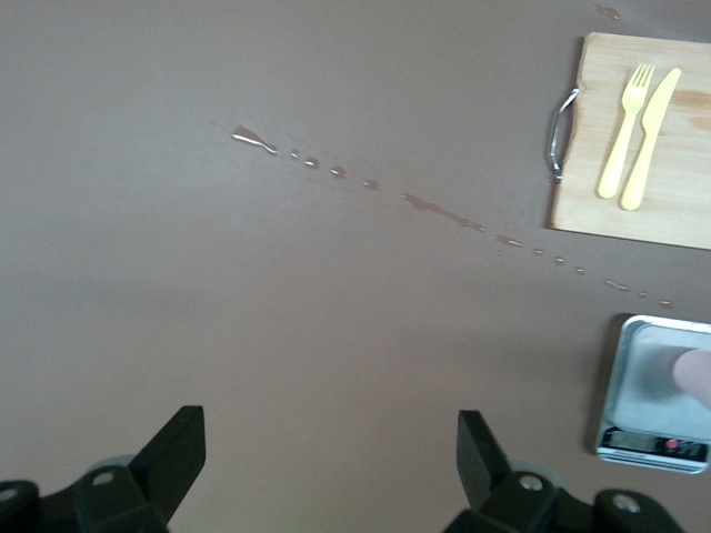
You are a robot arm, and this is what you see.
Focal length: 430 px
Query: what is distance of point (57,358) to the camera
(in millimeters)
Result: 629 millimeters
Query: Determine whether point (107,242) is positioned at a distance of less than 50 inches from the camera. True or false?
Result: True
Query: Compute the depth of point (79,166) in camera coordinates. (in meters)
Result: 0.590 meters
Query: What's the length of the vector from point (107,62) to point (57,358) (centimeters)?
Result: 42.5 centimeters
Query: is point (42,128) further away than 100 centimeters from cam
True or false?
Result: False
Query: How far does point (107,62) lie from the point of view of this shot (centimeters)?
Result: 57.0 centimeters
